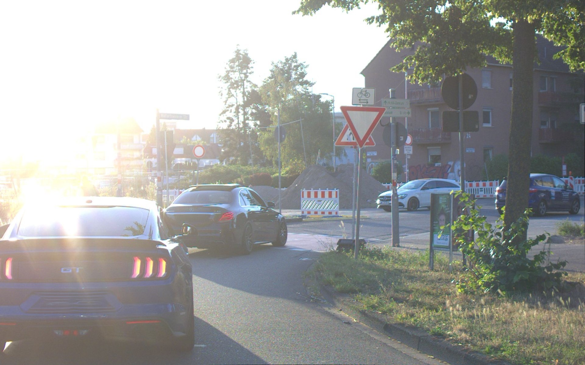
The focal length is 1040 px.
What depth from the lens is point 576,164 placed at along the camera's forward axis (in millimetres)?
72167

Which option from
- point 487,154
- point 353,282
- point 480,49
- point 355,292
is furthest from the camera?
point 487,154

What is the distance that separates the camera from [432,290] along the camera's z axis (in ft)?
44.3

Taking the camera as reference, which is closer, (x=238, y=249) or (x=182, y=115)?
(x=238, y=249)

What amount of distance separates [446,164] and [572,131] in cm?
1151

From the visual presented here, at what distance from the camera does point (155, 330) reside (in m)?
8.11

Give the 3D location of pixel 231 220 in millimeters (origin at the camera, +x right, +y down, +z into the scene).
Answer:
(-1155, 802, 20463)

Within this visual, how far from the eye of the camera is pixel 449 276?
15448mm

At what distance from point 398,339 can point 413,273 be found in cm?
626

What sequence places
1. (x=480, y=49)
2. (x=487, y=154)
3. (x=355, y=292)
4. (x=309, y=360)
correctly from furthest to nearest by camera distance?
(x=487, y=154) → (x=480, y=49) → (x=355, y=292) → (x=309, y=360)

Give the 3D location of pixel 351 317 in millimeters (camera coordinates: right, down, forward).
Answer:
(690, 1566, 11866)

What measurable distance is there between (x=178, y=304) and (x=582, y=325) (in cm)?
403

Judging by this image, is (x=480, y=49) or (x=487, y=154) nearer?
(x=480, y=49)

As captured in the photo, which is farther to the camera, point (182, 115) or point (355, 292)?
point (182, 115)

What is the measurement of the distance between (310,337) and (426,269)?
671 cm

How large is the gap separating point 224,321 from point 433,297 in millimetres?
2861

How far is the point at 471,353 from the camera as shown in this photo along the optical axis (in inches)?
336

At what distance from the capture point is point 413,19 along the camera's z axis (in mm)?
15950

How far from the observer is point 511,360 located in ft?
26.5

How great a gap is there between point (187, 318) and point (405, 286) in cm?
627

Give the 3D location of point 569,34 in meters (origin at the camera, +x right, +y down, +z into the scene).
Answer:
(4.43, -2.27, 16.59)

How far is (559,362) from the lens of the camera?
7859mm

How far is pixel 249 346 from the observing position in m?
9.66
